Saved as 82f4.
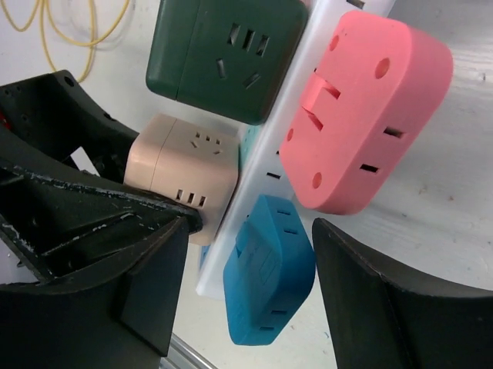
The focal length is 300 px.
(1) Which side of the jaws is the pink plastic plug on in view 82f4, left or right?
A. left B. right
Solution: B
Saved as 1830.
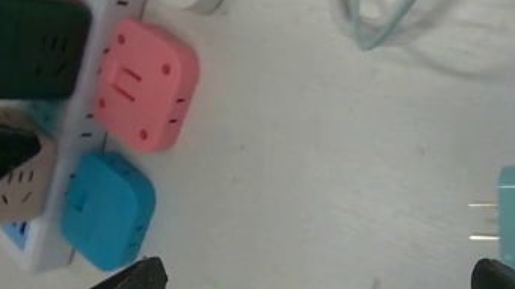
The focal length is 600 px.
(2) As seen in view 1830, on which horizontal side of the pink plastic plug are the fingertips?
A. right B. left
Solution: A
